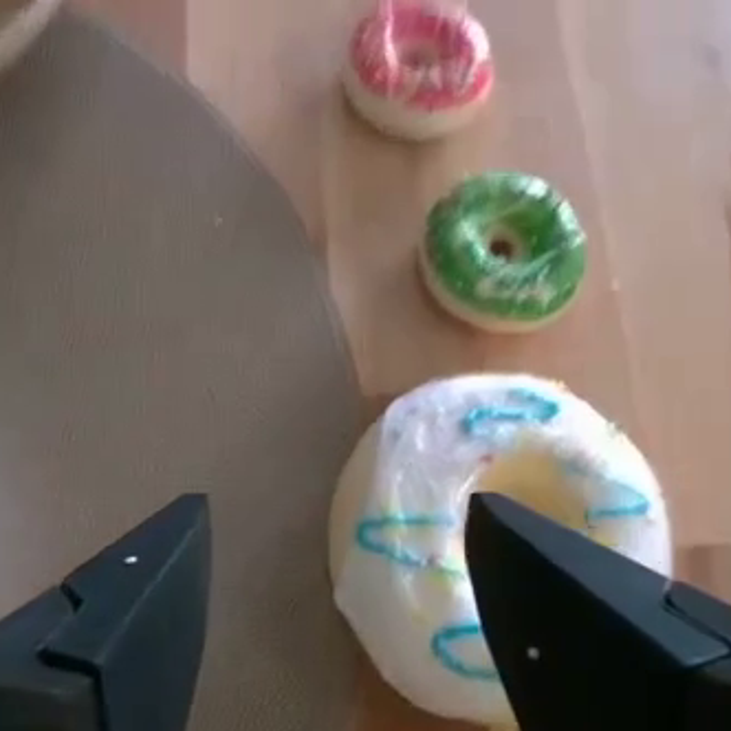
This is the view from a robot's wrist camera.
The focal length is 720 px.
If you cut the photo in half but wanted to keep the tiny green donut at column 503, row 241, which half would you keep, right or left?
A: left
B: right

B

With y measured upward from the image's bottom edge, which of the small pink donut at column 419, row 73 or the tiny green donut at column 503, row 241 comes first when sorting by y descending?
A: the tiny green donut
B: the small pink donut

B

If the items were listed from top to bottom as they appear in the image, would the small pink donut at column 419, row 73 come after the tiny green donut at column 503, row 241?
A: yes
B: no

B

